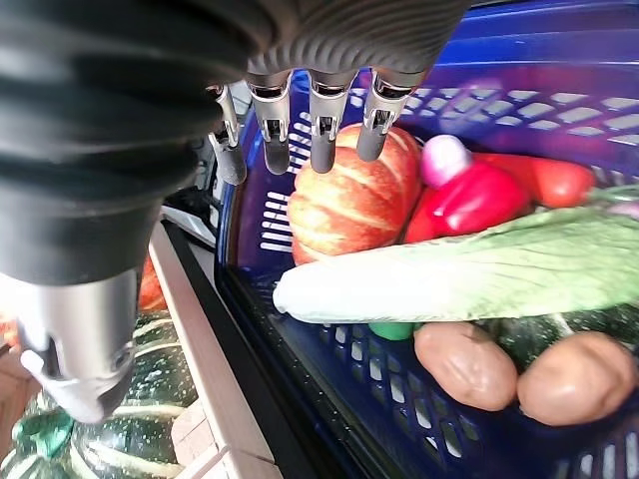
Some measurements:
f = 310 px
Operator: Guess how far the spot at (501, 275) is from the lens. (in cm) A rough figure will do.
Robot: 24 centimetres
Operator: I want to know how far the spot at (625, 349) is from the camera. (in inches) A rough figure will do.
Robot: 9 inches
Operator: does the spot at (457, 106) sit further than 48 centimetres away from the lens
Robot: no
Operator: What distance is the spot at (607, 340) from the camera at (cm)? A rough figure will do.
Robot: 23 centimetres
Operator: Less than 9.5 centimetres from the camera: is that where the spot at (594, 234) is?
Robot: no
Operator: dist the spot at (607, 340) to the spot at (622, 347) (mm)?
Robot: 10 millimetres
